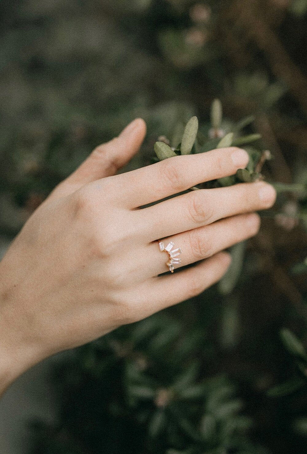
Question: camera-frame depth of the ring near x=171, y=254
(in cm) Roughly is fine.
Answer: 22cm

